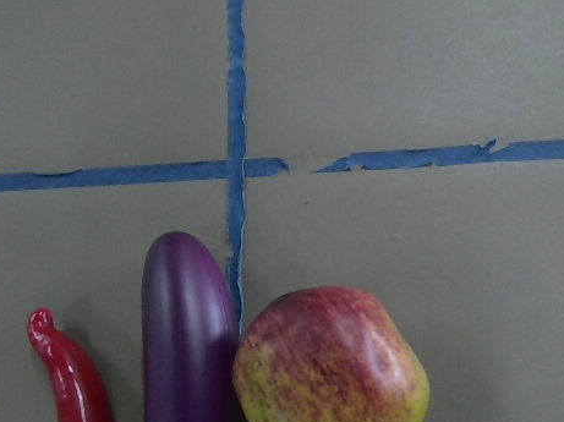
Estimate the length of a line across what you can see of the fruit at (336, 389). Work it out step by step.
Physical size ≈ 7.4 cm
Edge pixels: (234, 367), (426, 409)
Size in the image = √((426 − 234)² + (409 − 367)²) = 197 px
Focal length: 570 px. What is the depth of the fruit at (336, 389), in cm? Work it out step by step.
Depth = focal length × physical size ÷ size in the image = 570 × 7.4 ÷ 197 = 21.4 cm
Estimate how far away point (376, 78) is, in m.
0.300
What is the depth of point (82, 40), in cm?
32.1
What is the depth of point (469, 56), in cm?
29.8
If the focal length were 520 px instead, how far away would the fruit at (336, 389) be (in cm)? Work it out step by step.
Depth = focal length × physical size ÷ size in the image = 520 × 7.4 ÷ 197 = 19.5 cm
